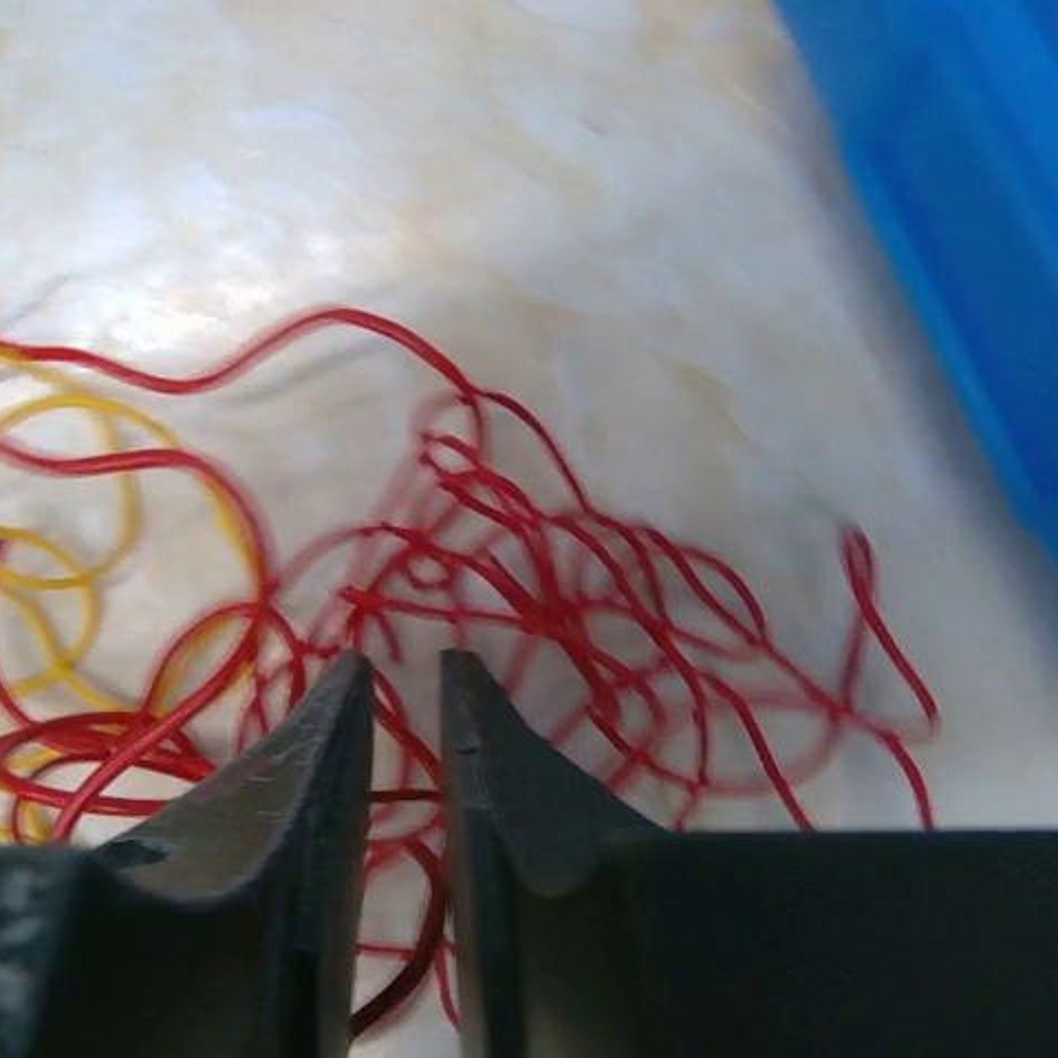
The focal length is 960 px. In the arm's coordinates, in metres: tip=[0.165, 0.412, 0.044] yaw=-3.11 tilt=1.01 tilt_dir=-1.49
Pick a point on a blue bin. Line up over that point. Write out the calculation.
Blue bin: at (1028, 111)
Spot straight below the gripper: (423, 666)
Error right in the image ≈ 0.083 m
Error up in the image ≈ 0.072 m
Image right, in the arm's axes = (cos(yaw), sin(yaw)) = (cos(-3.11), sin(-3.11)) = (-1.000, -0.032)
Image up, in the arm's axes = (-sin(yaw), cos(yaw)) = (0.032, -1.000)
Move = error right · image right + error up · image up = 0.083 · (-1.000, -0.032) + 0.072 · (0.032, -1.000) = (-0.081, -0.075) m
Goal = tip + move = (0.165, 0.412) + (-0.081, -0.075) = (0.084, 0.337) m
Length of the move = √((-0.081)² + (-0.075)²) = 0.110 m
Lined up to begin with (within 0.02 m)? 0.110 ≥ 0.02, so no
